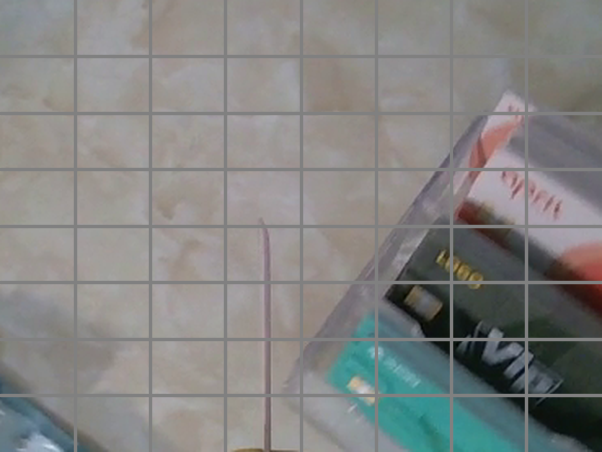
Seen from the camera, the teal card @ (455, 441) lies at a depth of 20.4cm.
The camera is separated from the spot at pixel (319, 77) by 28.0cm.
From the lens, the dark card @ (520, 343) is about 19.8cm away.
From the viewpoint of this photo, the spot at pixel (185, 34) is 29.2cm away.
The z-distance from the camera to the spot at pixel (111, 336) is 26.7cm.
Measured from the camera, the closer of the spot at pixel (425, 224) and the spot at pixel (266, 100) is the spot at pixel (425, 224).
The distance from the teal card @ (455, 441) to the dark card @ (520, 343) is 3.8cm.
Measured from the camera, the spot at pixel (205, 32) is 29.1cm away.
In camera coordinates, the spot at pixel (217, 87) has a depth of 28.5cm.
